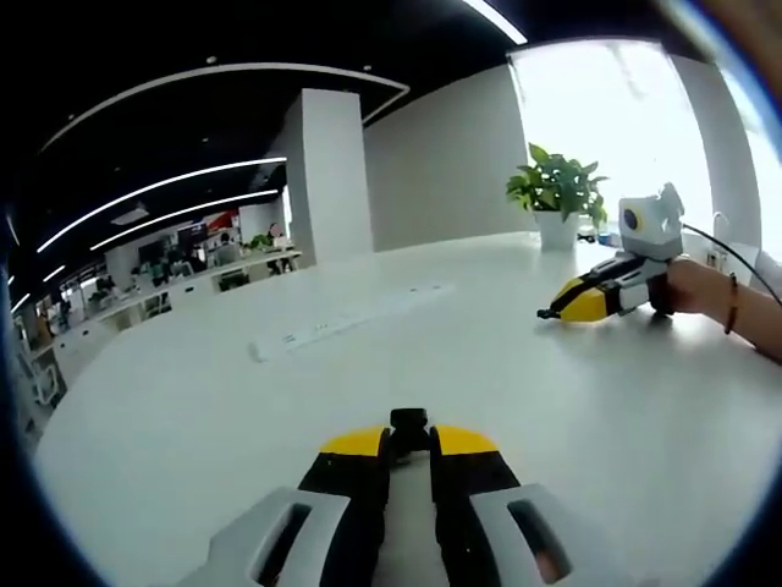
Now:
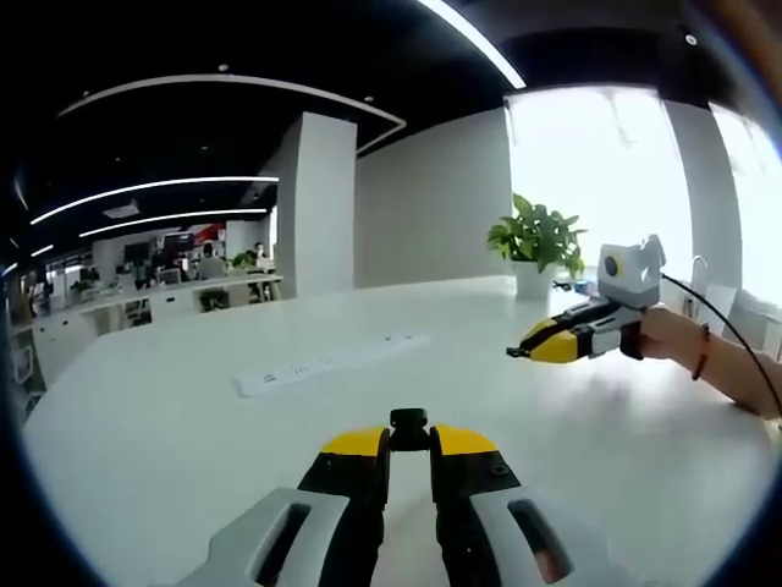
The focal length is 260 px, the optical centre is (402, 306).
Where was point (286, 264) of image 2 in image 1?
[303, 239]
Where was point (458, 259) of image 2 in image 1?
[477, 219]
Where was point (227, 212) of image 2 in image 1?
[238, 198]
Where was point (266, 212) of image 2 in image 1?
[278, 192]
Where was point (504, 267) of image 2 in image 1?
[526, 220]
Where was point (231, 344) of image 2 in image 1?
[249, 314]
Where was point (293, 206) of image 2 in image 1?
[304, 182]
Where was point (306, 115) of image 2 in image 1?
[305, 92]
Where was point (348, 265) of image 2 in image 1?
[367, 234]
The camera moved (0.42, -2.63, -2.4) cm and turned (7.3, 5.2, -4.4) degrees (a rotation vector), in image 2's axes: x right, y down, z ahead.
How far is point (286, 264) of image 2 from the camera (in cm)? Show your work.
Match in image 1: (303, 239)
Lens distortion: too large to triangulate
Depth by eye: about 281.7 cm
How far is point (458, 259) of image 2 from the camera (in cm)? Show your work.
Match in image 1: (477, 219)
Lens distortion: small
With the camera's turn undone = (477, 219) rotated by (-7.3, -5.2, 4.4) degrees = (455, 261)
Shift in x = 455 - 458 = -3 px, too small to triangulate
Depth by eye: about 273.1 cm
